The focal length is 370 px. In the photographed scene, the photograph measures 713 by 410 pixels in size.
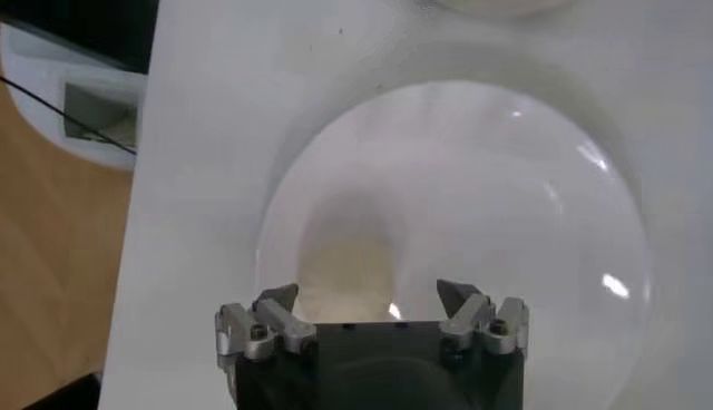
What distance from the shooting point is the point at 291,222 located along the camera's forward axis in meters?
0.302

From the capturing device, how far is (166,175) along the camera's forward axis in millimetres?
322

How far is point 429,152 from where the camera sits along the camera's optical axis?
30.8cm

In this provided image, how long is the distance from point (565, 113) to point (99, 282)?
124.6 centimetres

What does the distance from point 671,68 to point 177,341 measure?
49.4 cm

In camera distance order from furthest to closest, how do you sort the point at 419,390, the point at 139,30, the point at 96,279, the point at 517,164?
the point at 96,279 > the point at 139,30 > the point at 517,164 > the point at 419,390

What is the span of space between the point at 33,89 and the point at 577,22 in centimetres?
105.8

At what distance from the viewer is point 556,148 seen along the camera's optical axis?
0.302 metres

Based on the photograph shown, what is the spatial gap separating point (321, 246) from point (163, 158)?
0.161m

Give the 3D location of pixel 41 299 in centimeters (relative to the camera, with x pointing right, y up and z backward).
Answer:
(-93.9, -25.8, -107.3)

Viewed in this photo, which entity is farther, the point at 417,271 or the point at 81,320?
the point at 81,320

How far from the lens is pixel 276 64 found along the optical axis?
0.320 metres

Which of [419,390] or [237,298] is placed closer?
[419,390]

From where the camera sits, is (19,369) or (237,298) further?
(19,369)

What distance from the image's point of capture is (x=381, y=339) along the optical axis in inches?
6.17

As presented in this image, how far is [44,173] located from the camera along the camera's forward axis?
1.073m

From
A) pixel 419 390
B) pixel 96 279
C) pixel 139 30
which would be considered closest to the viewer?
pixel 419 390

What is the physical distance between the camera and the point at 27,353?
42.28 inches

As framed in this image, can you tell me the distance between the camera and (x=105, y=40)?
731 mm

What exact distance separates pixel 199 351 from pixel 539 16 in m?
0.419

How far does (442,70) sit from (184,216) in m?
0.260

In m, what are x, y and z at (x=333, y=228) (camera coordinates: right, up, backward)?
(-0.022, -0.014, -0.310)

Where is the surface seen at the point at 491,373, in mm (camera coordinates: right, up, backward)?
(49, -60, -135)
